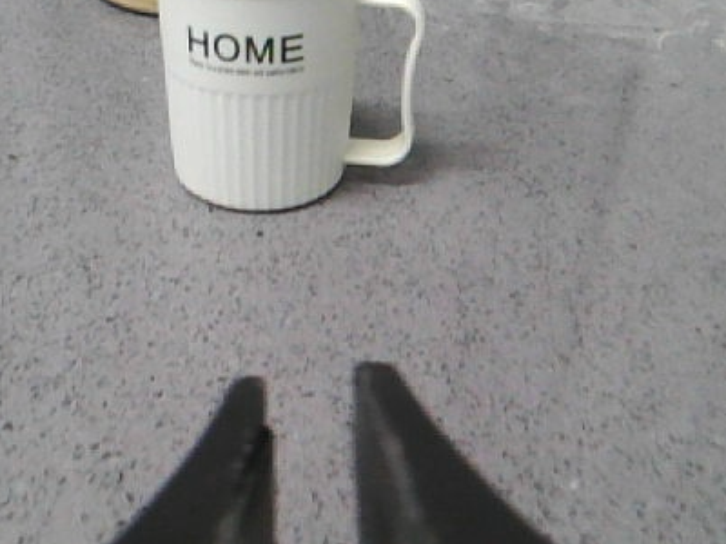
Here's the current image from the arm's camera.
What depth does the camera see the spot at pixel 0,216 at, in inches? Around 13.9 in.
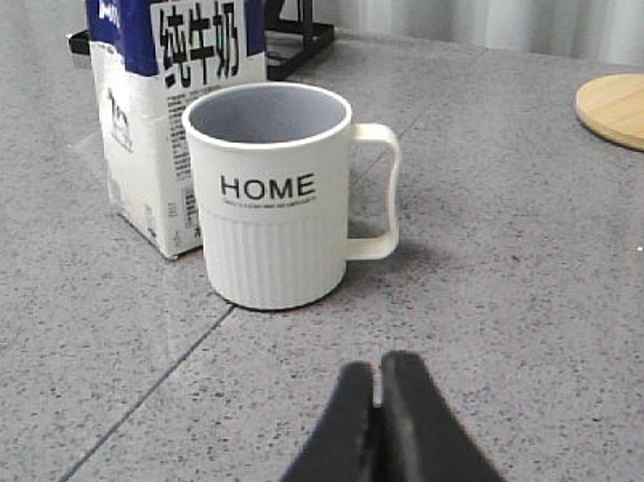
What depth does the camera see the spot at pixel 58,223 at, in inches? Around 19.2 in.
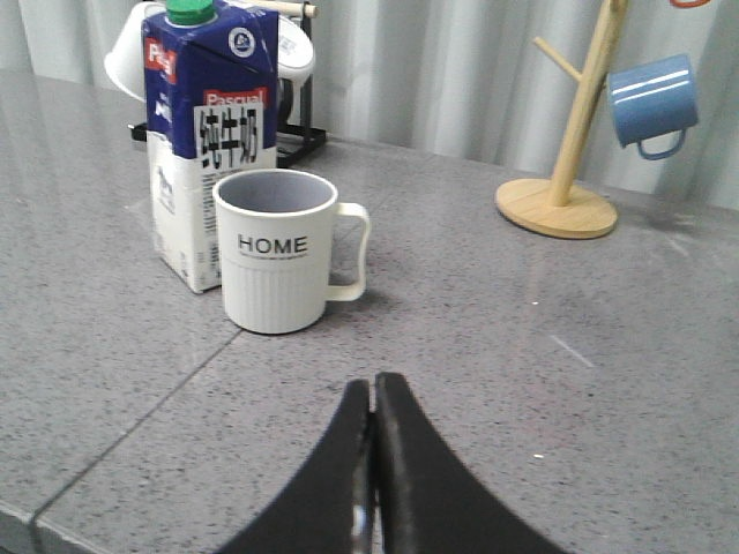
What depth does the camera see the spot at pixel 732,185 at, in inches? Around 27.8 in.
